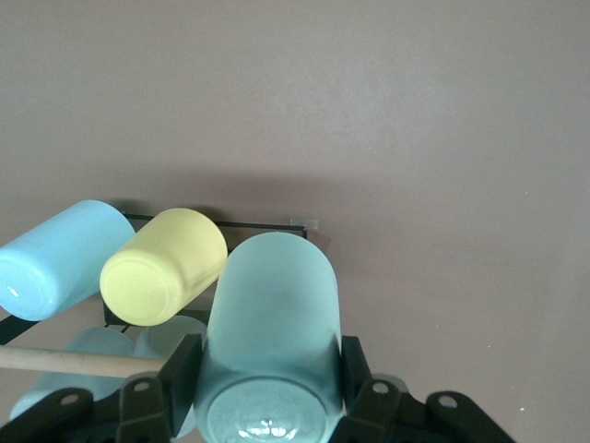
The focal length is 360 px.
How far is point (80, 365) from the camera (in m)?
0.227
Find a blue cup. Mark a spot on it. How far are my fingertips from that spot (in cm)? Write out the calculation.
Where the fingertips would meet: pixel (273, 352), depth ≈ 16.4 cm
Blue cup: pixel (52, 265), depth ≈ 24.0 cm
Ahead = object depth − fingertip depth = 24.0 − 16.4 = 7.6 cm
Right of the fingertips ≈ -15.6 cm
Down from the fingertips ≈ -3.1 cm
Straight-line distance = √(ahead² + right² + down²) = √(7.6² + (-15.6)² + (-3.1)²) = 17.6 cm
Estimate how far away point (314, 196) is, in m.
0.382
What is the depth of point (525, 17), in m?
0.337
